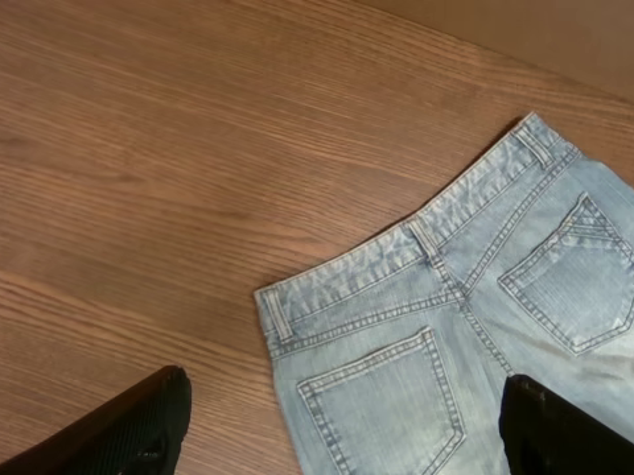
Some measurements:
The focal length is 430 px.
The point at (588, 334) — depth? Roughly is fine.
~41 cm.
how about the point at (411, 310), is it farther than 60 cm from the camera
No.
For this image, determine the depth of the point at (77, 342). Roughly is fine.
~40 cm.
